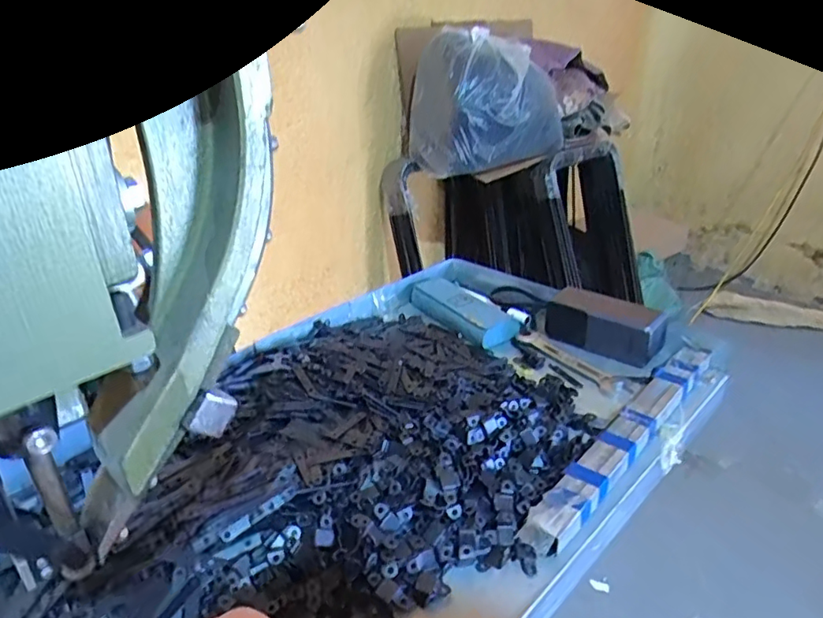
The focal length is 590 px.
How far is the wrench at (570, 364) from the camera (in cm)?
67.9
